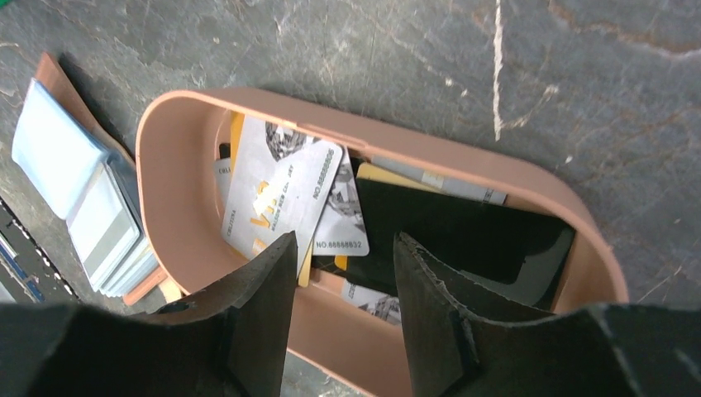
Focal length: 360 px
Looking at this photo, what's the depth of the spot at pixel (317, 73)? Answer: 15.6 cm
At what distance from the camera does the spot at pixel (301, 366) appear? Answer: 22.3 cm
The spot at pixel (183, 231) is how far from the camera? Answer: 18.7 cm
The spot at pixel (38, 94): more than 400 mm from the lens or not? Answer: No
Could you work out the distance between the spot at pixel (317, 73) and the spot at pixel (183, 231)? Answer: 10.7 cm
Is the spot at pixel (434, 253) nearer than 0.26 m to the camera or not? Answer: Yes
